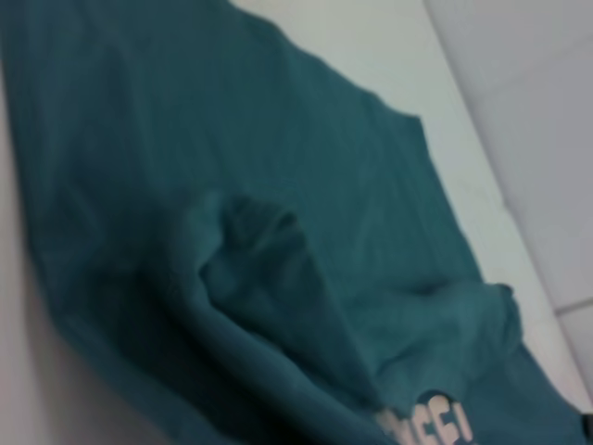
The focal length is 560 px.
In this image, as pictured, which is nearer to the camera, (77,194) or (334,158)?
(77,194)

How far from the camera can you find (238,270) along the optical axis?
31.7 centimetres

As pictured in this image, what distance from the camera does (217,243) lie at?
1.016 ft

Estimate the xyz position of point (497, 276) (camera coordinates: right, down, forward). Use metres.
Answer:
(0.254, 0.062, 0.699)

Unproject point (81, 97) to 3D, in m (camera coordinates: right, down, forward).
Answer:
(-0.103, -0.063, 0.279)

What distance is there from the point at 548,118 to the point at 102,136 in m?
0.787

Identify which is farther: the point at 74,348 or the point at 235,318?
the point at 235,318

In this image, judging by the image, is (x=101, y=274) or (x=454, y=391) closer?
(x=101, y=274)

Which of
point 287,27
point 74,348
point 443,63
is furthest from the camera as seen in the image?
point 443,63

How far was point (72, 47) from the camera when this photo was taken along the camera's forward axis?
29.0cm

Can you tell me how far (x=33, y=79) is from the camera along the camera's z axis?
10.32 inches

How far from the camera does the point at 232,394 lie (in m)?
0.276

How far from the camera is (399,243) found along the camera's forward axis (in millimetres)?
506

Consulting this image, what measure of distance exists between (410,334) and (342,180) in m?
0.136

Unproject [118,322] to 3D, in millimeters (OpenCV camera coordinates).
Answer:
(-74, 41, 245)

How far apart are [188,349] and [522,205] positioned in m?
0.753

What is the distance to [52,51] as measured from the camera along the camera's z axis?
278 mm

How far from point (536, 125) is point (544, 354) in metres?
0.372

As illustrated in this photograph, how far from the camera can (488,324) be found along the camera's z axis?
549 millimetres

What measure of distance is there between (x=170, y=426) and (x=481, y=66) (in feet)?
2.919

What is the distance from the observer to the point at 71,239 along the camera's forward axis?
0.243 m

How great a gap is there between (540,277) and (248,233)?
663 mm

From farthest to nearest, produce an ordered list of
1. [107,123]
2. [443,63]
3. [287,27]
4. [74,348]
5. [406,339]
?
[443,63]
[287,27]
[406,339]
[107,123]
[74,348]
